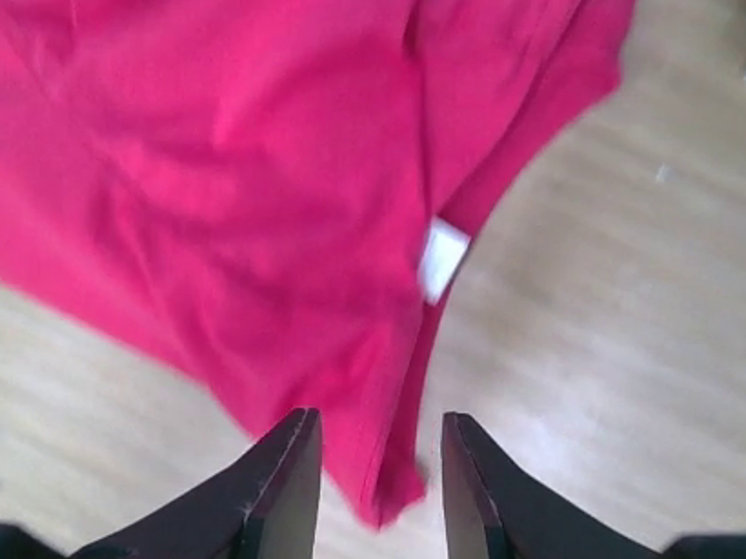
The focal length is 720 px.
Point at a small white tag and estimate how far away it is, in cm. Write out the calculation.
Location: (446, 250)
Endpoints: (424, 287), (454, 227)
Apparent span = sqrt((454 - 424)**2 + (287 - 227)**2) = 67 px
True span ~ 2.6 cm
Depth = focal length * true span / apparent span = 720 * 2.6 / 67 = 27.9 cm
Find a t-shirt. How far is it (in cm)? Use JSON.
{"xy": [195, 124], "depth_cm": 27.8}
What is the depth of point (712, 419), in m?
0.27
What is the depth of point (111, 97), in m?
0.28
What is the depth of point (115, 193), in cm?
28.8
